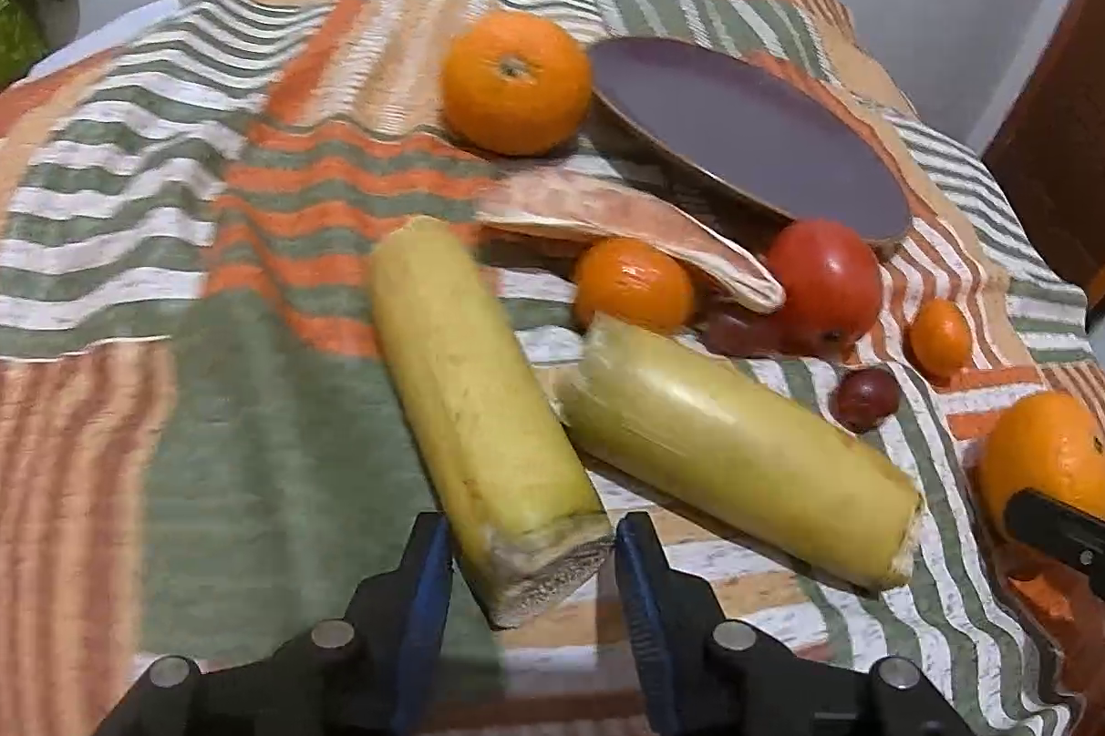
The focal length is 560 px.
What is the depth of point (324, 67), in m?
0.23
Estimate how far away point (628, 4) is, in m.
0.37
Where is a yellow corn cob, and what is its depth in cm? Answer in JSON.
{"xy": [485, 421], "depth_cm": 11.5}
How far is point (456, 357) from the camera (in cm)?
12.6
